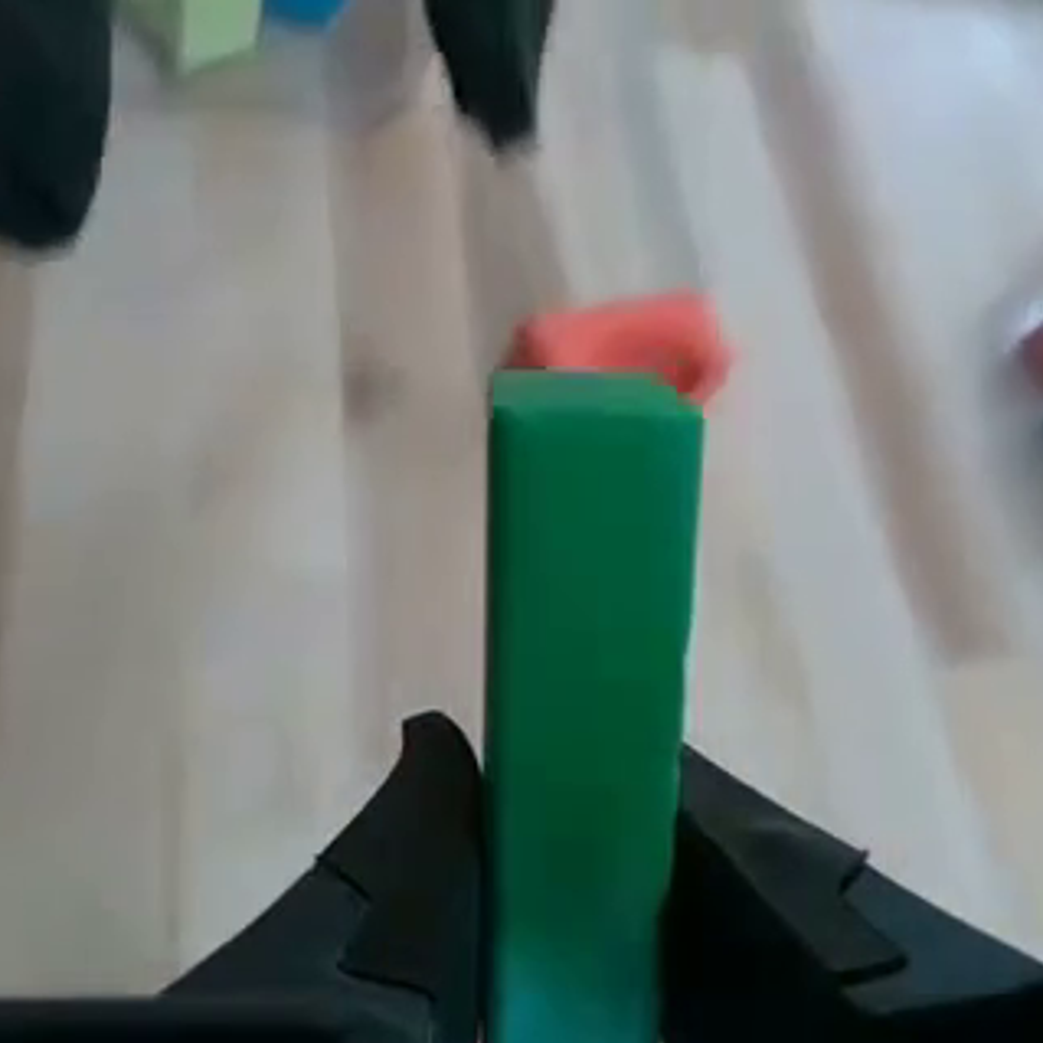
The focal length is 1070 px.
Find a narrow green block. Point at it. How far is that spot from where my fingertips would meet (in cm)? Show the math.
Where the fingertips would meet: pixel (569, 774), depth ≈ 10.9 cm
Narrow green block: pixel (596, 436), depth ≈ 7.2 cm
Ahead = object depth - fingertip depth = 7.2 - 10.9 = -3.7 cm
Right of the fingertips ≈ -0.2 cm
Down from the fingertips ≈ -2.9 cm
Total distance = √(ahead² + right² + down²) = √((-3.7)² + (-0.2)² + (-2.9)²) = 4.7 cm
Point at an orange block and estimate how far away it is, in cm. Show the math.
Location: (655, 331)
Opposite edges: (536, 316), (729, 355)
Apparent size = √((729 - 536)² + (355 - 316)²) = 197 px
True size ≈ 6.0 cm
Distance from the camera = focal length · true size / apparent size = 1070 · 6.0 / 197 = 32.6 cm
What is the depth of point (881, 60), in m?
0.468
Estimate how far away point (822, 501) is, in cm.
34.2
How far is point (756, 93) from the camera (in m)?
0.433
